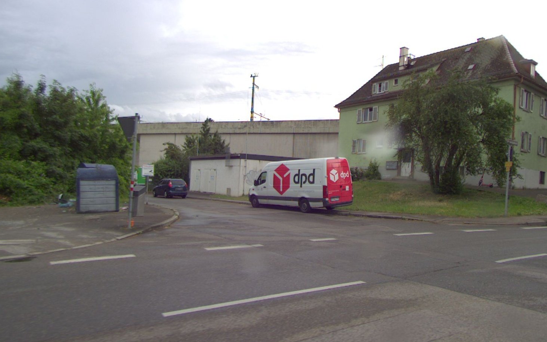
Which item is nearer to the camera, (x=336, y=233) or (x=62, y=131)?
(x=336, y=233)

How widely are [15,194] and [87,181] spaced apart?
17.3 ft

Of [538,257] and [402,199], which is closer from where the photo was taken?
[538,257]

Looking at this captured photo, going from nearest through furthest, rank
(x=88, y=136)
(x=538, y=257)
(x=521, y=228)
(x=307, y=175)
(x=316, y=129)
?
(x=538, y=257), (x=521, y=228), (x=307, y=175), (x=88, y=136), (x=316, y=129)

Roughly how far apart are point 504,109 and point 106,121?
24.4 meters

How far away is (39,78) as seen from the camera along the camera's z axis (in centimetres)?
1943

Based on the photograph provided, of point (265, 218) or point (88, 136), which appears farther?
point (88, 136)

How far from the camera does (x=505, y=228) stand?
1251 cm

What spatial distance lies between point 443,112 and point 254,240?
52.3 feet

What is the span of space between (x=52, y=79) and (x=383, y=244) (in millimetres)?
21853

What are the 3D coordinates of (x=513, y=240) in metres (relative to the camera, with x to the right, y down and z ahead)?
(6.26, 1.75, 9.81)

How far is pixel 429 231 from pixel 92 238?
950 cm

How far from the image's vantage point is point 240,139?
184 ft

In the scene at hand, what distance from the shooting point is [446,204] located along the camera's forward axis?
1902cm

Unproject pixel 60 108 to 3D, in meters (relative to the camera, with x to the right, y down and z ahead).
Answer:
(-12.20, -3.44, 20.63)

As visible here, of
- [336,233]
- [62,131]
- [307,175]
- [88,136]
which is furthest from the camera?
[88,136]

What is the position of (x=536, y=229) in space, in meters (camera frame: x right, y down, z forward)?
(8.75, 1.90, 12.54)

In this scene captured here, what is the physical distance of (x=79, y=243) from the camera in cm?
808

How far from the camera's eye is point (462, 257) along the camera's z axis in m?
7.76

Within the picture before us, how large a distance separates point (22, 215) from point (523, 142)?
31.6 meters

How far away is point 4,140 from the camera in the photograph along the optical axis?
58.6 ft

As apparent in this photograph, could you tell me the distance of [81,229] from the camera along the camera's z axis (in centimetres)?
925

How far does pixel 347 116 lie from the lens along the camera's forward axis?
37776mm
